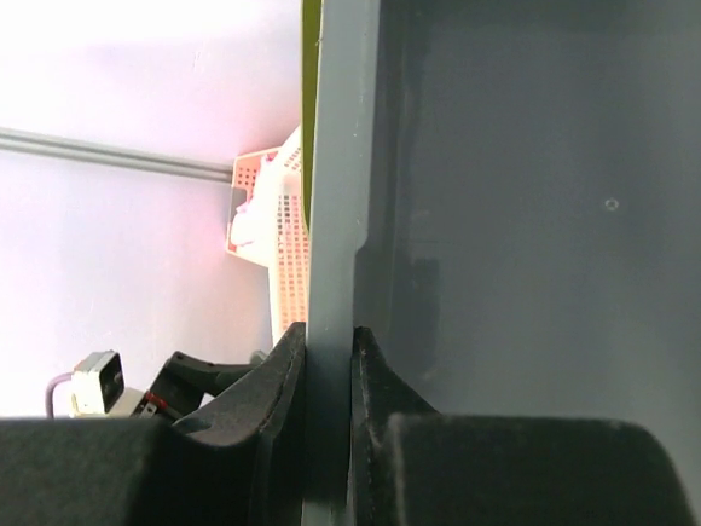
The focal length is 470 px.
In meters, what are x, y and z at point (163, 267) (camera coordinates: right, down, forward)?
(-0.390, 0.010, 0.983)

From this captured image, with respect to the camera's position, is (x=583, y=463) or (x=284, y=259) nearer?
(x=583, y=463)

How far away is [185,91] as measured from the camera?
2.641ft

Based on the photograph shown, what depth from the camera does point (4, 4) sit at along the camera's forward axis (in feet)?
2.004

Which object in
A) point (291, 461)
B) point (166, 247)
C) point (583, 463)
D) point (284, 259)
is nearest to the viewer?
point (583, 463)

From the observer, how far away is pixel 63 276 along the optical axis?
885mm

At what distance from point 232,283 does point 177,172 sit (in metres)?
0.273

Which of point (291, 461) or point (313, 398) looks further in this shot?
point (313, 398)

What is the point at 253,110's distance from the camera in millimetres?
872

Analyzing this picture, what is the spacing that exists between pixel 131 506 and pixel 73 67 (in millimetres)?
871

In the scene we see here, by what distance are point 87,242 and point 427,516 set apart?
40.66 inches

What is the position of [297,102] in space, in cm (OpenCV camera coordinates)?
(-9.5, -29.2, 85.7)

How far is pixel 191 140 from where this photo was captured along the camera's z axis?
969mm

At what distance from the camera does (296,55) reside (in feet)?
2.407

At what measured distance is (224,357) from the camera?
1.004m

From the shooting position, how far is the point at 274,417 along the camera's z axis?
0.078 m

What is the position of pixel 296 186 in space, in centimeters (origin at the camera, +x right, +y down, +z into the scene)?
(-9.4, -13.3, 82.5)

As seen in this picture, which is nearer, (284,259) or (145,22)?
(145,22)

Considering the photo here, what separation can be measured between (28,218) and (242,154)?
42.7cm

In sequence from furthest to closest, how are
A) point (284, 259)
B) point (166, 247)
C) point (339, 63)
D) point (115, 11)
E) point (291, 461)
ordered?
point (166, 247) → point (284, 259) → point (115, 11) → point (339, 63) → point (291, 461)

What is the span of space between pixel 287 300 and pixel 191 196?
414 mm

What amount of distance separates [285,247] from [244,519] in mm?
751

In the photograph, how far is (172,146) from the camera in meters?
0.987
